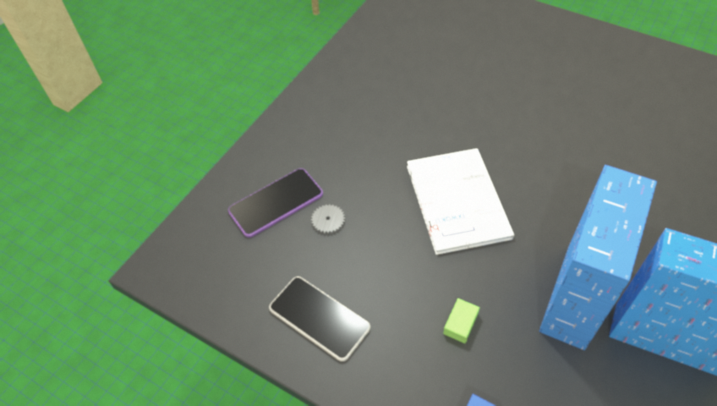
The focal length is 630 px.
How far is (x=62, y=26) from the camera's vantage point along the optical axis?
2200mm

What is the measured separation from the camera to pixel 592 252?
736 millimetres

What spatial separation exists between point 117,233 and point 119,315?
0.303 metres

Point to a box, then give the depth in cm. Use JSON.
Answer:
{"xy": [599, 257], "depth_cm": 73.1}

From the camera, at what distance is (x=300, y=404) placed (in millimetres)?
1689

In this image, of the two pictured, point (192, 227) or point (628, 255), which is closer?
point (628, 255)

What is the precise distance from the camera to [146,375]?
5.750ft

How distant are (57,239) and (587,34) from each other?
5.569 feet

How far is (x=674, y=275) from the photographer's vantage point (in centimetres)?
72.6

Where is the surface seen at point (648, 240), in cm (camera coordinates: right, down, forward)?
(45.2, 5.9, 97.6)

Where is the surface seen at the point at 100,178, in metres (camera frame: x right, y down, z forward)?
(-0.900, -0.084, 2.179)

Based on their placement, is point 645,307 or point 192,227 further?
point 192,227

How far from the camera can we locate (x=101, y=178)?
7.157 feet

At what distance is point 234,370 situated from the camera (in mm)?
1753

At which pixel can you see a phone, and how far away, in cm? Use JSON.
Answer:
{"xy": [275, 202], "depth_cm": 103.6}

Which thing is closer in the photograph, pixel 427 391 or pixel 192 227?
pixel 427 391

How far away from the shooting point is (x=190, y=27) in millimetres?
2650

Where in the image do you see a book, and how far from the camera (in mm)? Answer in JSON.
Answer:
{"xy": [458, 201], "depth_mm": 1017}

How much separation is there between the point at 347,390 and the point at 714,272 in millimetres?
478

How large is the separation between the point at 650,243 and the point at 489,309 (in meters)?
0.285
